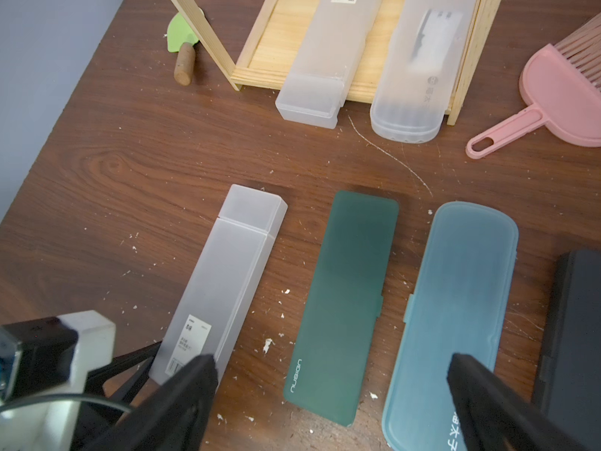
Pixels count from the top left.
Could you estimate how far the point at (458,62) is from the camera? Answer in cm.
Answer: Approximately 25.8 cm
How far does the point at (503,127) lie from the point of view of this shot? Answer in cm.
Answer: Approximately 26.1 cm
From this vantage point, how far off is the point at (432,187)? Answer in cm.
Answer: Approximately 27.2 cm
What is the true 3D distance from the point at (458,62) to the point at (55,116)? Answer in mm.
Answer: Approximately 734 mm
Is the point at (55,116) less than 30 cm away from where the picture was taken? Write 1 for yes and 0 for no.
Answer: 0
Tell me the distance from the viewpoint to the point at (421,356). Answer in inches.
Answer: Approximately 8.6 in
